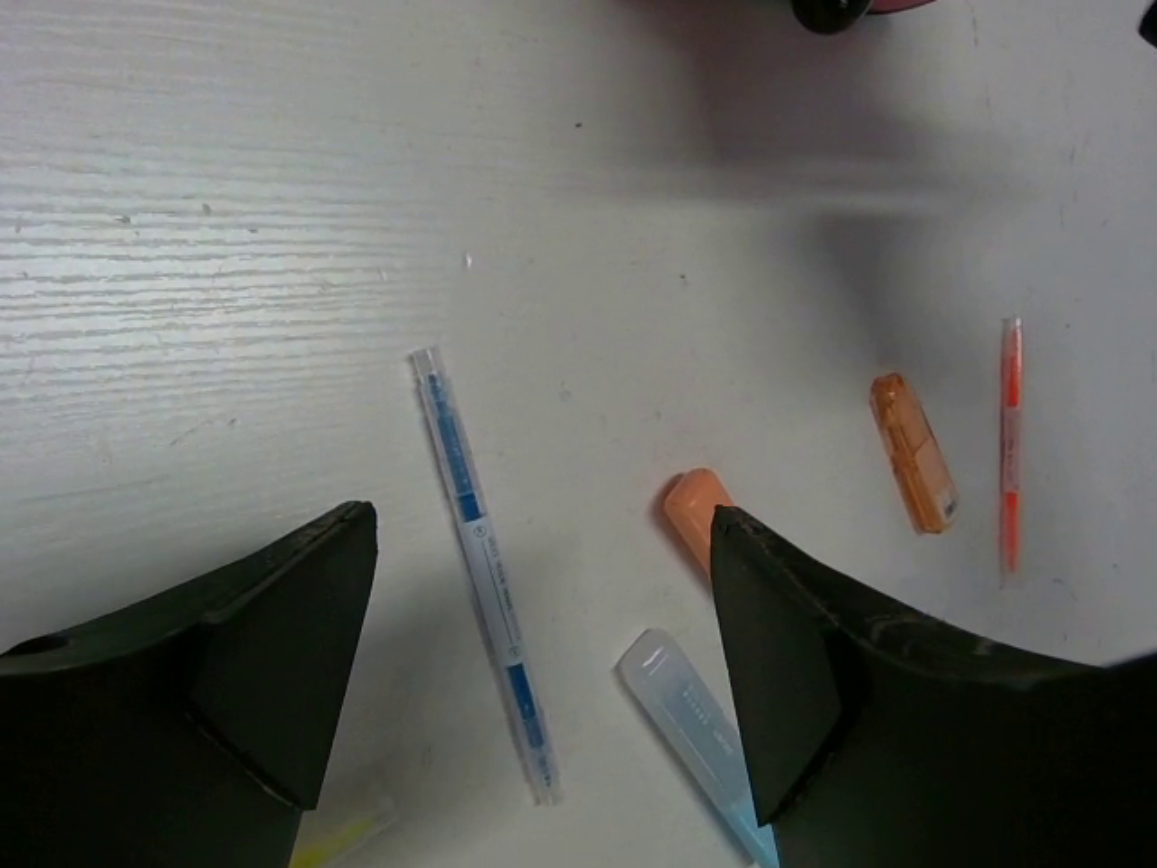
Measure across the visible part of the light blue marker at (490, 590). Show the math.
Real size ≈ 15.4 cm
Edge pixels: (426, 350), (548, 803)
Apparent size = √((548 − 426)² + (803 − 350)²) = 469 px
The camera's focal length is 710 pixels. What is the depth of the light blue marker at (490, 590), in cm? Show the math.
Distance from the camera = focal length × real size / apparent size = 710 × 15.4 / 469 = 23.3 cm
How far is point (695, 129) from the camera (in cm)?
27.2
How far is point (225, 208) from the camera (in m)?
0.183
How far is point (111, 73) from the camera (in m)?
0.170
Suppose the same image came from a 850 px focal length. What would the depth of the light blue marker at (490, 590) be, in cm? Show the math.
Distance from the camera = focal length × real size / apparent size = 850 × 15.4 / 469 = 27.9 cm
